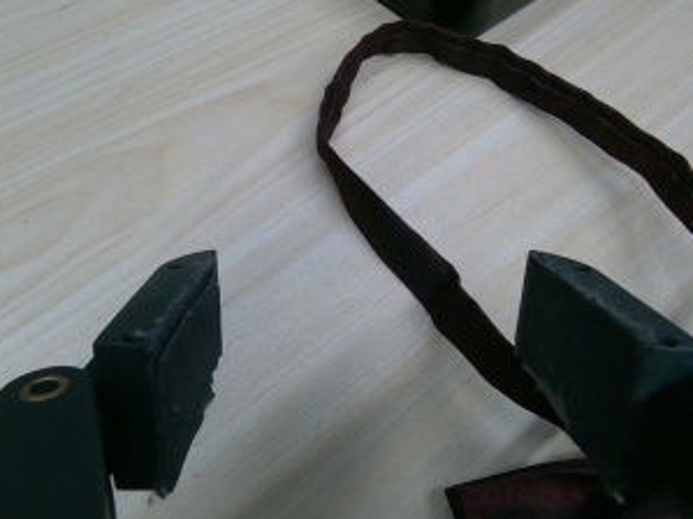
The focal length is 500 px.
Operator: What's the camera's distance to pixel (207, 59)?
(A) 0.339 m
(B) 0.193 m
Robot: (B)
Operator: Determine whether pixel (483, 494) is located at a distance greater than 0.06 m from the camera.
(A) No
(B) Yes
Robot: (B)
Operator: For pixel (311, 262) and pixel (622, 452), whose distance to the camera is larger?
(A) pixel (311, 262)
(B) pixel (622, 452)
Robot: (A)
Operator: Where along the depth axis is pixel (580, 237), counting from the camera?
(A) 0.334 m
(B) 0.236 m
(C) 0.167 m
(D) 0.118 m
Robot: (C)
Operator: Looking at this photo, what's the depth of pixel (128, 96)?
(A) 0.870 m
(B) 0.181 m
(C) 0.397 m
Robot: (B)
Operator: Measure how far pixel (622, 452) and pixel (413, 158) are from each other.
(A) 0.260 m
(B) 0.563 m
(C) 0.121 m
Robot: (C)
